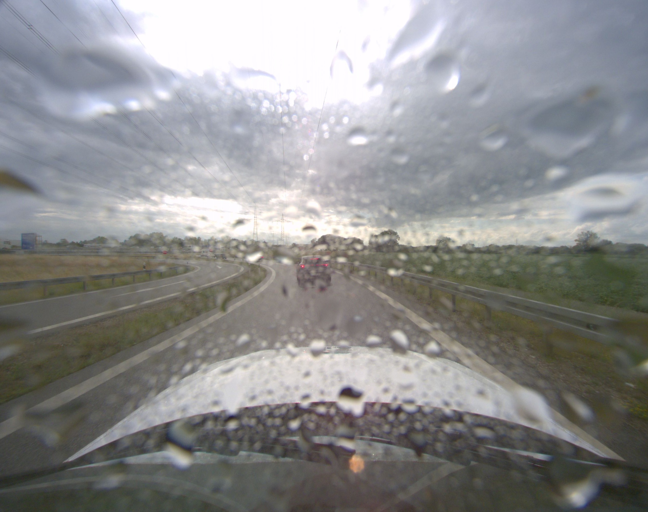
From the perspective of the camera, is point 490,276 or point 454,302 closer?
point 454,302

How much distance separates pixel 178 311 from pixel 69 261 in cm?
4361

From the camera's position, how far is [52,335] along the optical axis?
4.90m

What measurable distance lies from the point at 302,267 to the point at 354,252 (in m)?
11.5

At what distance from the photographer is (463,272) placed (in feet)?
86.8

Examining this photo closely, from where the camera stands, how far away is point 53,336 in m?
4.74

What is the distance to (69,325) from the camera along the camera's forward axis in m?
5.57

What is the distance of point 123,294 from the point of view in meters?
10.8

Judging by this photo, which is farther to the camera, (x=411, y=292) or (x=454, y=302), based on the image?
(x=411, y=292)

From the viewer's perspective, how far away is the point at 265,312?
680 centimetres

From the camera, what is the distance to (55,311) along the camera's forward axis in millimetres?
7353

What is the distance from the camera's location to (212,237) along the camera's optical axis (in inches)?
2182

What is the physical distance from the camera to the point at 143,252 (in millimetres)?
46102

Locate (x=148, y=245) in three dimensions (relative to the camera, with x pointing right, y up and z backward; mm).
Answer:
(-34703, 1688, -46710)

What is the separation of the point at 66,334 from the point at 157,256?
50986 mm

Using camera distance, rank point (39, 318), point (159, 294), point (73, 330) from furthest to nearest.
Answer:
point (159, 294) → point (39, 318) → point (73, 330)

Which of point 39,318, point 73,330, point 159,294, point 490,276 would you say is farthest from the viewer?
point 490,276

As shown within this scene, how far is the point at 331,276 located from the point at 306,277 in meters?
1.23

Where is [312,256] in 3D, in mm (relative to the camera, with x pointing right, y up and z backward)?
(-781, -86, -11916)

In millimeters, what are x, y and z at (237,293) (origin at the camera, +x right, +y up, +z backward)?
(-4042, -1722, -10757)

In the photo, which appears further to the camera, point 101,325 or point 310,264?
point 310,264

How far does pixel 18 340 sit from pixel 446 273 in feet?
95.1

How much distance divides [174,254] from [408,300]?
53333 mm
